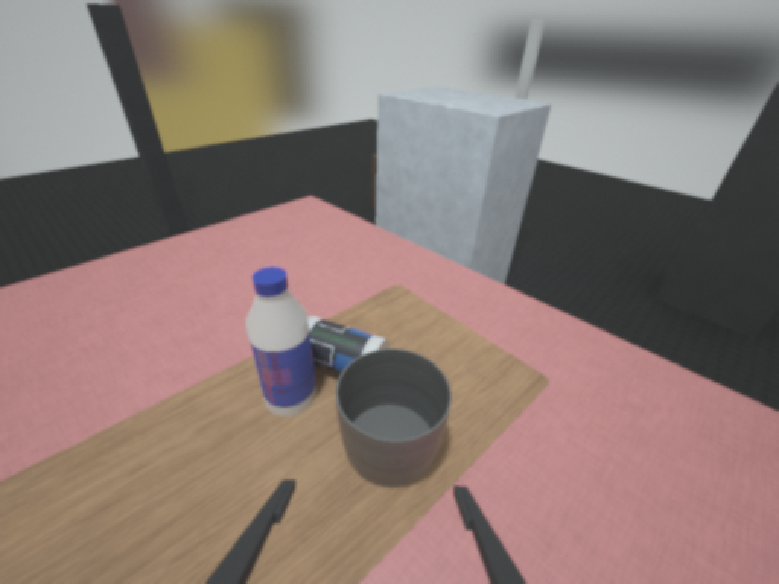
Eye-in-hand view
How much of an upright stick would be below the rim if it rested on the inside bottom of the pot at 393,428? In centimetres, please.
8.0
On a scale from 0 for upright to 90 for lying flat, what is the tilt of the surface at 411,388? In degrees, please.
5
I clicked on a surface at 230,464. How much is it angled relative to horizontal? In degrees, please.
0
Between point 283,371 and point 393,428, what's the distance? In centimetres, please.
12.9
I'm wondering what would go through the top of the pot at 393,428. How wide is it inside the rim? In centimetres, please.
10.0
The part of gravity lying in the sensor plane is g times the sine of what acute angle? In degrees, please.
54
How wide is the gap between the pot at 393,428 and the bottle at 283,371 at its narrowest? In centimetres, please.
4.7
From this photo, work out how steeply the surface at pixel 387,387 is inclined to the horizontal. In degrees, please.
84
